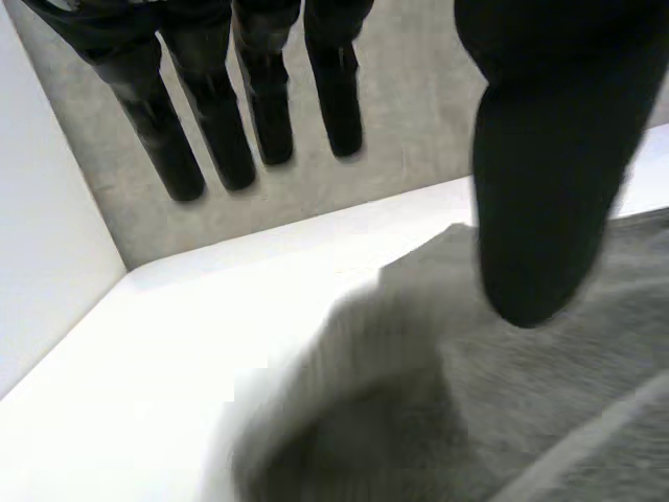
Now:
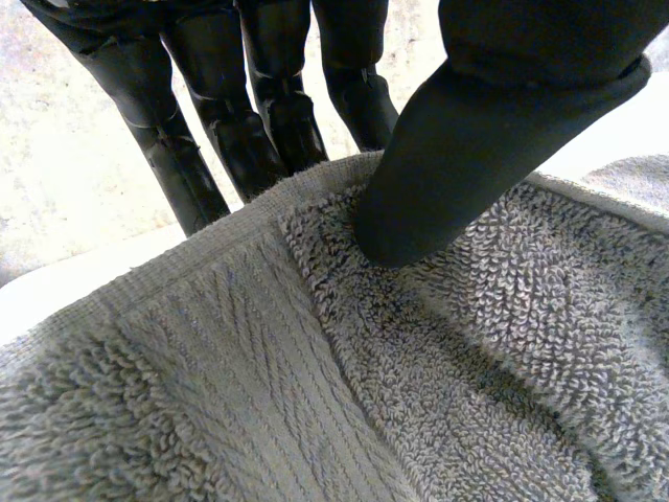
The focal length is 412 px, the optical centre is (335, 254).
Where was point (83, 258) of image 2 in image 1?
[191, 253]
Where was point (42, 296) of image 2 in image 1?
[156, 281]
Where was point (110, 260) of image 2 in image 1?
[211, 257]
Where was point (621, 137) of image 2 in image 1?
out of view
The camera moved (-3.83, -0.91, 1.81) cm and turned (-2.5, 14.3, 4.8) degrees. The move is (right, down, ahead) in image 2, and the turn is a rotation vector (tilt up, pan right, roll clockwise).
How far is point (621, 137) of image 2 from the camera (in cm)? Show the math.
In image 1: out of view, so can't triangulate
Estimated depth ≈ 51.9 cm
